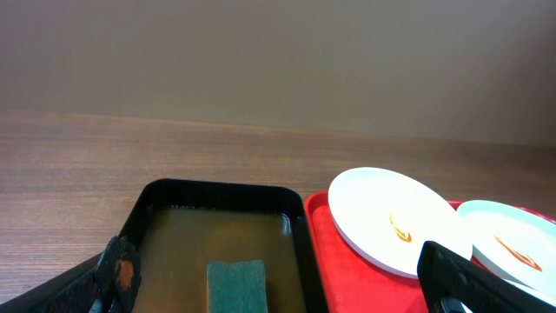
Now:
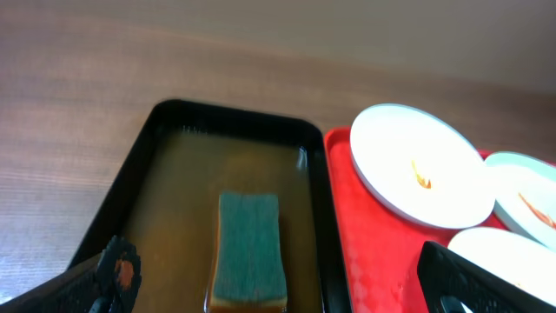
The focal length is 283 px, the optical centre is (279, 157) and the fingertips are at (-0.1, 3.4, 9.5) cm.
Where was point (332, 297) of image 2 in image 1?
out of view
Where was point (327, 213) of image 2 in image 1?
[313, 274]
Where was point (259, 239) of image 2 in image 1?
[247, 306]
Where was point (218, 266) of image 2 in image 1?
out of view
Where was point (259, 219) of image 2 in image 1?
[246, 285]
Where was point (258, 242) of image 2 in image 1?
[246, 309]
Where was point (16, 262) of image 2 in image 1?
out of view
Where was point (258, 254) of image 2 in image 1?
out of view
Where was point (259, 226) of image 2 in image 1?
[246, 292]
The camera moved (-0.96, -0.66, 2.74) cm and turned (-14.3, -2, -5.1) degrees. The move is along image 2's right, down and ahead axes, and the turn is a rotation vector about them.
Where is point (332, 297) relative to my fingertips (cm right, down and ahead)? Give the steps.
In image 1: out of view, so can't triangulate
Depth by eye ~ 22.0 cm
Right of the camera = (x - centre x) * depth / focal length = (332 - 279) * 22.0 / 283 = 4.1 cm
Down from the camera = (y - centre y) * depth / focal length = (297 - 157) * 22.0 / 283 = 10.9 cm
From the fingertips = (right, down, depth) - fingertips = (4.1, 10.9, 22.0) - (-0.1, 3.4, 9.5) = (4.2, 7.5, 12.5) cm
Between the fingers? no
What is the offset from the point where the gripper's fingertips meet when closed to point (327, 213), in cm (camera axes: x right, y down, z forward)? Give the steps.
In image 1: (313, 274)
Lens distortion: small, but the shift is too small to rely on once the turn is undone
Depth by eye ~ 26.1 cm
Right of the camera = (x - centre x) * depth / focal length = (327 - 279) * 26.1 / 283 = 4.4 cm
Down from the camera = (y - centre y) * depth / focal length = (213 - 157) * 26.1 / 283 = 5.2 cm
From the fingertips = (right, down, depth) - fingertips = (4.4, 5.2, 26.1) - (-0.1, 3.4, 9.5) = (4.5, 1.8, 16.6) cm
Between the fingers? no
